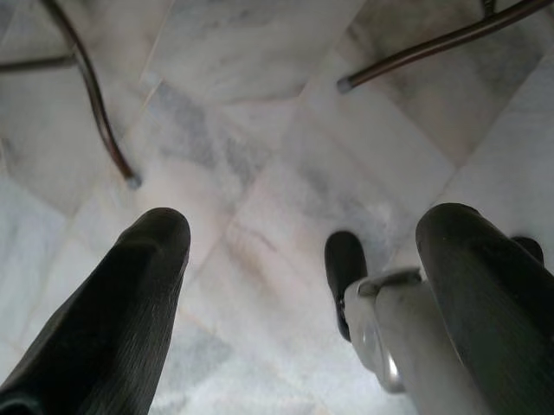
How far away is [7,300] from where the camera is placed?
676 mm

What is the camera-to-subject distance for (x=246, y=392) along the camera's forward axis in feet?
2.051

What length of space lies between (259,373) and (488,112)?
24.02 inches

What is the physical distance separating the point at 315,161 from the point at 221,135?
17.8cm

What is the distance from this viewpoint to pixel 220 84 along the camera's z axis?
636 mm

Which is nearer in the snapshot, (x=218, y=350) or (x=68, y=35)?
(x=68, y=35)

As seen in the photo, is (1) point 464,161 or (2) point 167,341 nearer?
(2) point 167,341

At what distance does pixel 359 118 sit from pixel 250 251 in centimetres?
30.6

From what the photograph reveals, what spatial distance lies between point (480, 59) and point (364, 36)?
203 mm

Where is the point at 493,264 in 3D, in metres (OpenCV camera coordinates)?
(0.044, 0.012, 0.072)

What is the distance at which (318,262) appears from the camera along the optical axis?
61.7 cm

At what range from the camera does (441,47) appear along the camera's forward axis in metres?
0.498

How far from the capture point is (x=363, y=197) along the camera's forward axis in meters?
0.611

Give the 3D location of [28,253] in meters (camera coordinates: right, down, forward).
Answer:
(-0.487, 0.093, 0.670)

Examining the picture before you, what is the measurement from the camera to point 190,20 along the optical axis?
644 mm

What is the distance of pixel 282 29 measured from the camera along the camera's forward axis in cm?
62.7

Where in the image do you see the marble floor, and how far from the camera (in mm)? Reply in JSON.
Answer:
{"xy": [259, 113], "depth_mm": 629}
